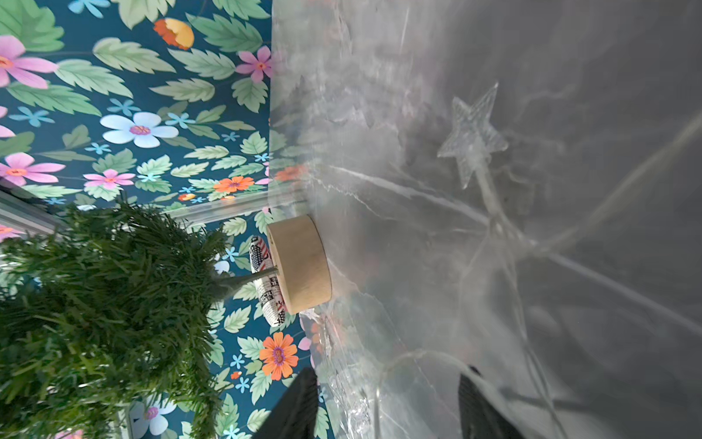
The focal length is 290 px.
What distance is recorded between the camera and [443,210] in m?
0.128

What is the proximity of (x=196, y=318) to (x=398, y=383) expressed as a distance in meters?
0.215

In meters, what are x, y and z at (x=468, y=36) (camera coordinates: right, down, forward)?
(0.040, -0.058, 0.095)

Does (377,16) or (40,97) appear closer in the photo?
(377,16)

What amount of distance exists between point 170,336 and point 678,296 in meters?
0.340

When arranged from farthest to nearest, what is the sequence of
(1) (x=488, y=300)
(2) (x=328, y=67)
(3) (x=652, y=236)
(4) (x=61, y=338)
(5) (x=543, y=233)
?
1. (4) (x=61, y=338)
2. (2) (x=328, y=67)
3. (1) (x=488, y=300)
4. (5) (x=543, y=233)
5. (3) (x=652, y=236)

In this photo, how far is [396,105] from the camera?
0.144 meters

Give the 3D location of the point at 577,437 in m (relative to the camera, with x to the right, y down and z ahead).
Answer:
(0.074, 0.067, 0.090)

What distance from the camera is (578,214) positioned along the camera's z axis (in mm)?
74

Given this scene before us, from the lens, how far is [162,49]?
353 mm

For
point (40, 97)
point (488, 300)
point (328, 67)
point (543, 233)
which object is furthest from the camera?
point (40, 97)

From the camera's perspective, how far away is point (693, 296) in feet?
0.182

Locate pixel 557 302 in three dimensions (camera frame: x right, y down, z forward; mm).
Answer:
(65, 24, 86)

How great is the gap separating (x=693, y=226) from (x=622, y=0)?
1.85 inches

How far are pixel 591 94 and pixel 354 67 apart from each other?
0.138 meters

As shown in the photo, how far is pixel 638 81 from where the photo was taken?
0.057 meters

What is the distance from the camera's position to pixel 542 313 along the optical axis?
92 millimetres

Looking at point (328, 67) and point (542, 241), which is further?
point (328, 67)

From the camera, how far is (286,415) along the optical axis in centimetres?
8.4

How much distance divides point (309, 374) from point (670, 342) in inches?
3.94

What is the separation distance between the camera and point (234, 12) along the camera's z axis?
13.08 inches

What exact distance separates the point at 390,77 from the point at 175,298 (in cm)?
28.9
